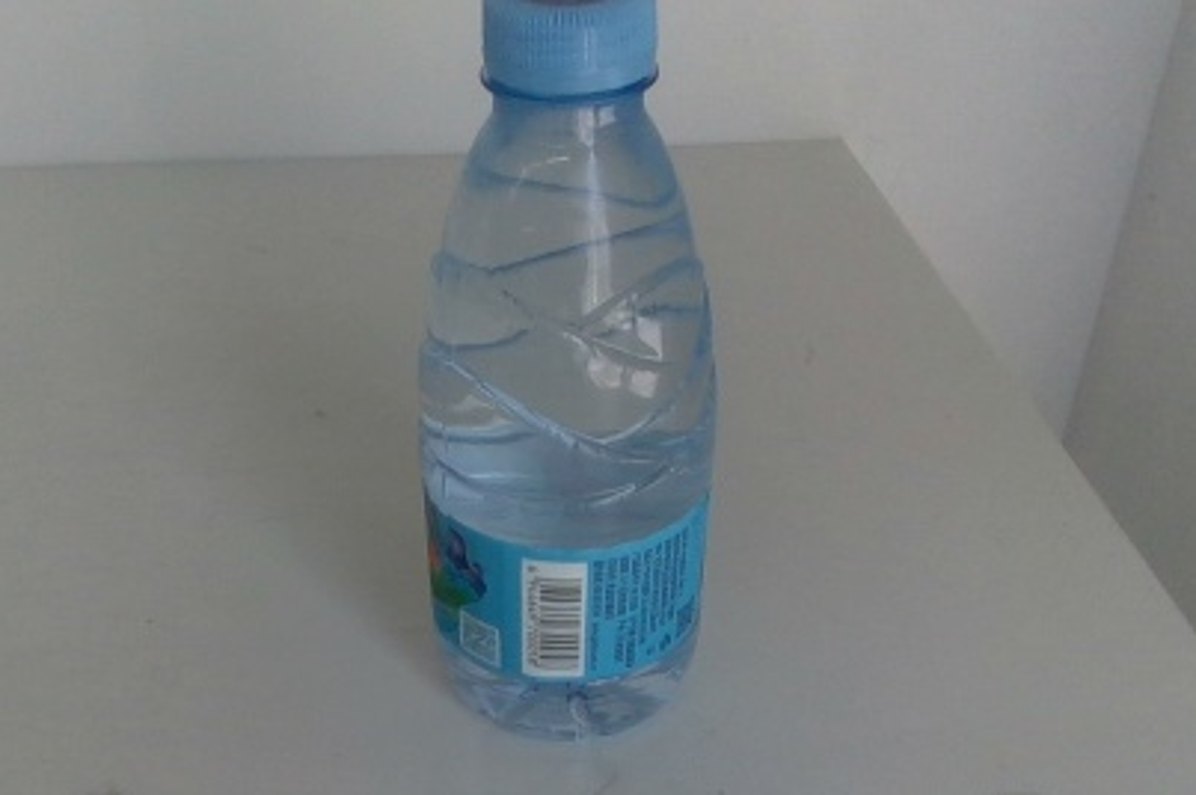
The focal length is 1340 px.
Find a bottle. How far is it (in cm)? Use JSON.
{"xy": [568, 369], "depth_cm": 26.1}
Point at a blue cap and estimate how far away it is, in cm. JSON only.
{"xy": [547, 57], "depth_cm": 23.4}
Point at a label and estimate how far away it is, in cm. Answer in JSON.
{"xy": [556, 615], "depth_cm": 28.9}
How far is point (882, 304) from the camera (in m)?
0.509
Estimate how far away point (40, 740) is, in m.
0.323
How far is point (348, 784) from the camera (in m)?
0.313
